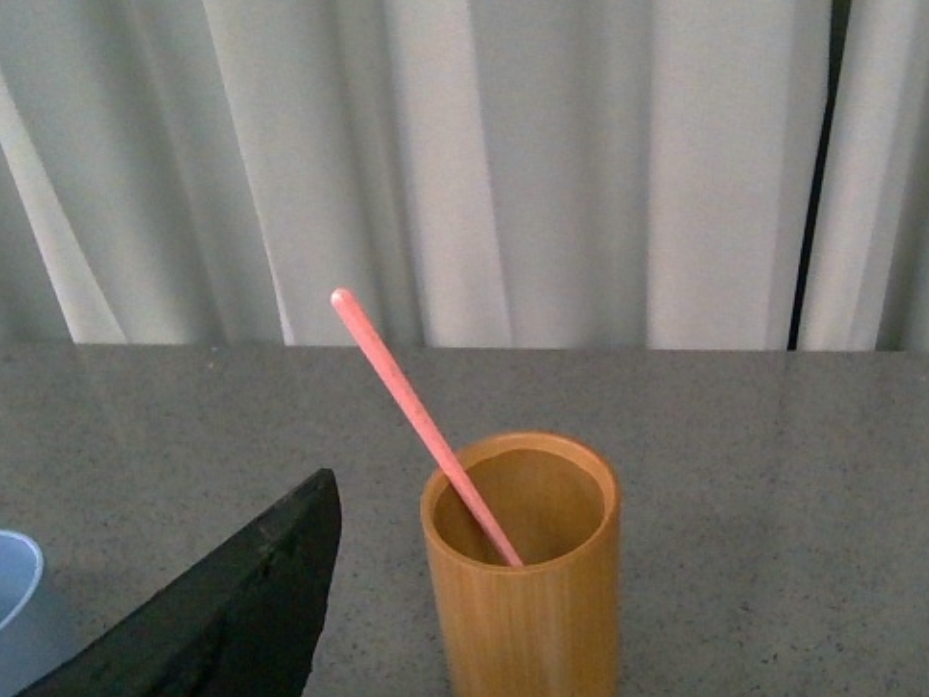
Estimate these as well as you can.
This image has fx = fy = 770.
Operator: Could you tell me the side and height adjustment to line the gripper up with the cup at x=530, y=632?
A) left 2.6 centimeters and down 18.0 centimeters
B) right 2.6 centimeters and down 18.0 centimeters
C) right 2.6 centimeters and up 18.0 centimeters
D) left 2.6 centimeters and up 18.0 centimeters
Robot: A)
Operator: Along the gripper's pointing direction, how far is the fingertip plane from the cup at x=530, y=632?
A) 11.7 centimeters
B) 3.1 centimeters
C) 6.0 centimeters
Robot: A)
